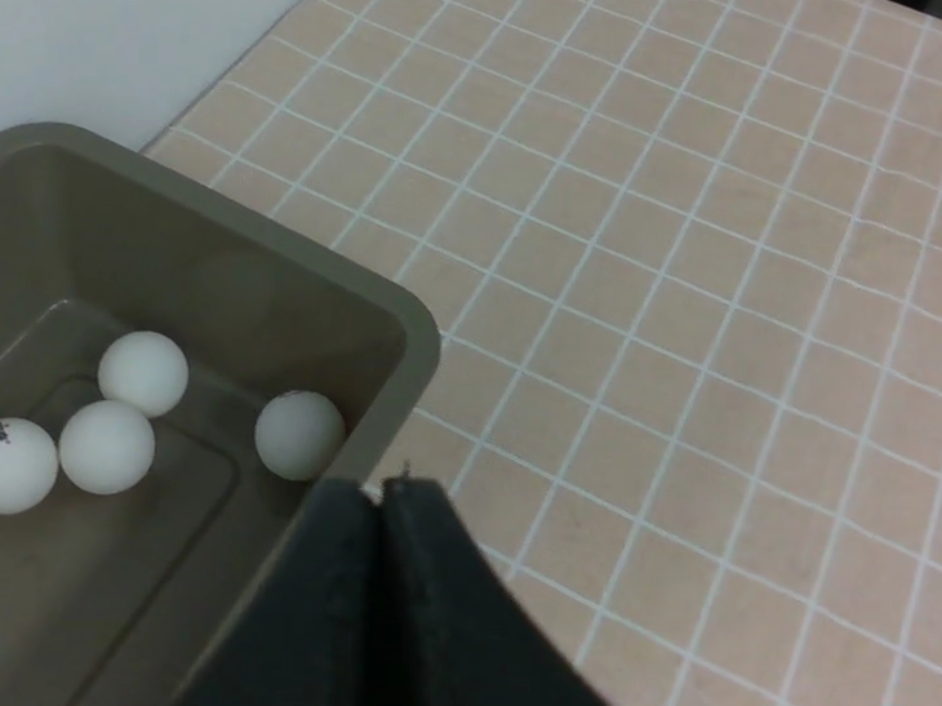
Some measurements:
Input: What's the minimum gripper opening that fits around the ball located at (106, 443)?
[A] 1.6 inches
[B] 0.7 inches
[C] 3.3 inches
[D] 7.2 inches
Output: [A]
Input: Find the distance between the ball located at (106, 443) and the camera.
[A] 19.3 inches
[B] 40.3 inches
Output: [A]
